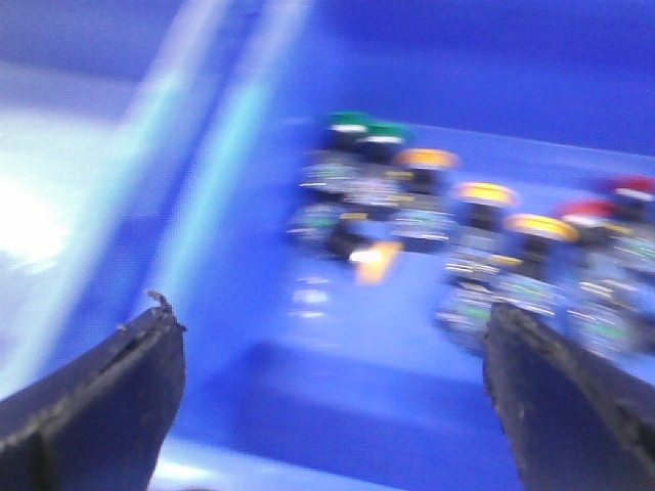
less depth (pixel 423,257 vs pixel 98,297): pixel 98,297
real distance pixel 8,43 to pixel 417,195 (centimeters): 39.3
pixel 8,43 depth value (centimeters): 46.0
pixel 277,194 camera range (centimeters): 35.3
depth reading for pixel 289,150 (centimeters): 36.3
